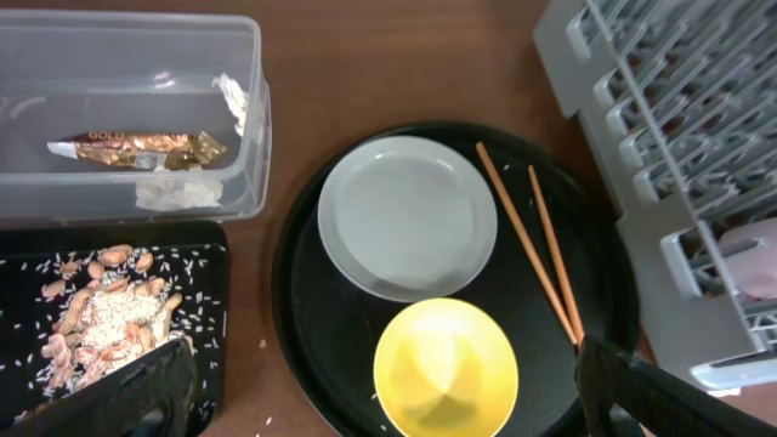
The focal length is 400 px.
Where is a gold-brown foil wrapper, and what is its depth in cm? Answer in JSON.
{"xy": [119, 149], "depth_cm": 41.1}
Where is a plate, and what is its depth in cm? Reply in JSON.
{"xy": [406, 202], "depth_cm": 43.8}
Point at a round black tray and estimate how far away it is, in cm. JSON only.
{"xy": [333, 319], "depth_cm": 38.1}
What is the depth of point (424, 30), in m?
0.56
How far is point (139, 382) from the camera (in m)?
0.07
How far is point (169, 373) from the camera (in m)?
0.08
